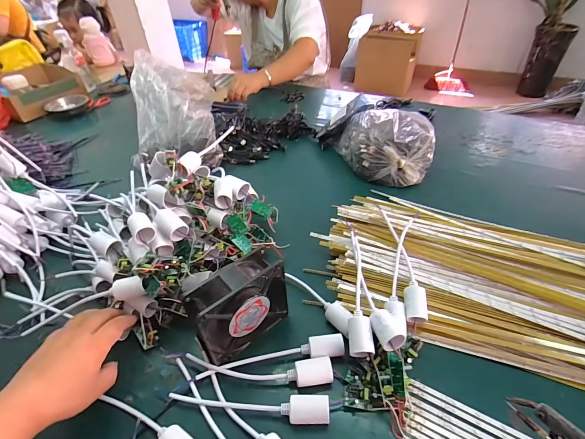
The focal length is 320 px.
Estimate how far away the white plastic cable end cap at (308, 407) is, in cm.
35.5
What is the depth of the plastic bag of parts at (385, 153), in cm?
72.3
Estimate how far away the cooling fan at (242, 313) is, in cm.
40.7
